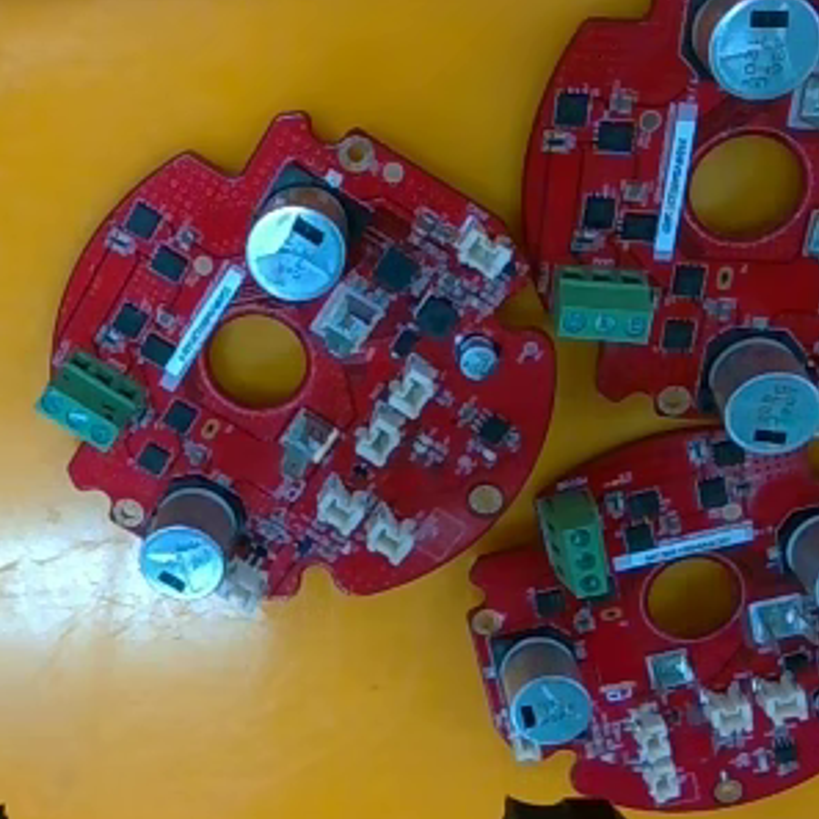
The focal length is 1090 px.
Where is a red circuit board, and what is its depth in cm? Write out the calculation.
Location: (467, 453)
Edges: (96, 233), (508, 500)
Size in the image = √((508 - 96)² + (500 - 233)²) = 491 px
Actual size ≈ 9.1 cm
Distance from the camera = focal length · actual size / size in the image = 1090 · 9.1 / 491 = 20.2 cm
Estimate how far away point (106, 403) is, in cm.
20.1
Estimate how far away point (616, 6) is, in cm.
17.9
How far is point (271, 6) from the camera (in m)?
0.180
